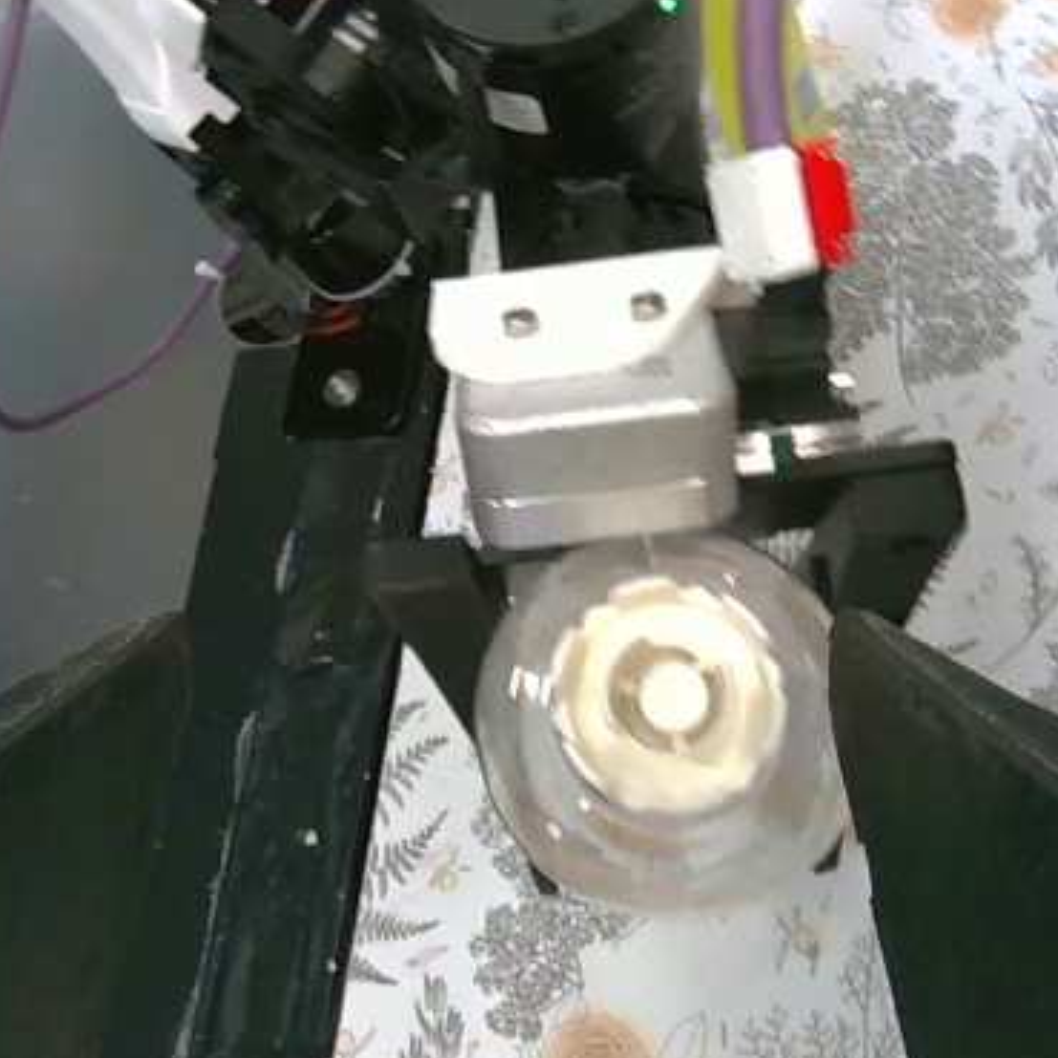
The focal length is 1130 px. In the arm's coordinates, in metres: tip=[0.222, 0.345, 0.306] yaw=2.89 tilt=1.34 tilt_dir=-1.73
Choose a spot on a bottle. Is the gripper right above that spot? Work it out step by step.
Bottle: at (652, 732)
Where the gripper would land: (530, 657)
Gap right in the picture ~ 0.016 m
Gap up in the picture ~ -0.011 m
Picture right, in the arm's axes = (cos(yaw), sin(yaw)) = (cos(2.89), sin(2.89)) = (-0.969, 0.249)
Picture up, in the arm's axes = (-sin(yaw), cos(yaw)) = (-0.249, -0.969)
Move = gap right * picture right + gap up * picture up = 0.016 * (-0.969, 0.249) + (-0.011) * (-0.249, -0.969) = (-0.013, 0.015) m
New position = tip + move = (0.222, 0.345) + (-0.013, 0.015) = (0.209, 0.360) m
Distance to move = sqrt((-0.013)**2 + 0.015**2) = 0.01985 m
Lined up (within 0.02 m)? 0.01985 < 0.02, so yes
